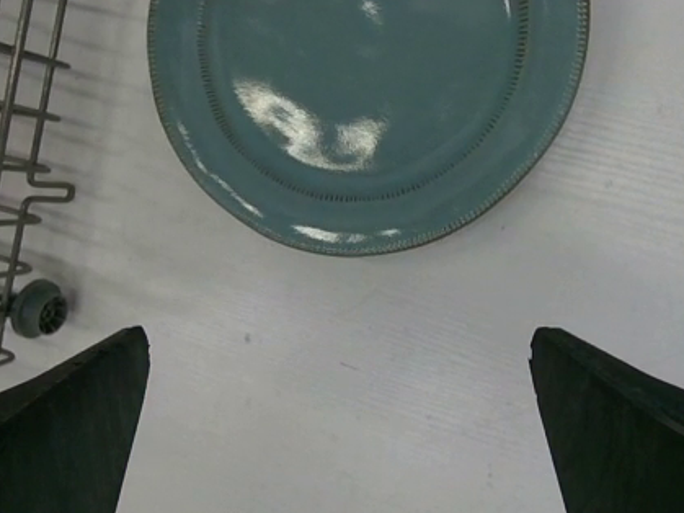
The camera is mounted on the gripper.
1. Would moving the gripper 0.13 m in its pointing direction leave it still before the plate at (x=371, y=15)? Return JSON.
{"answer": true}
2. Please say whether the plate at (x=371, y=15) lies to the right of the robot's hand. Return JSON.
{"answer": true}
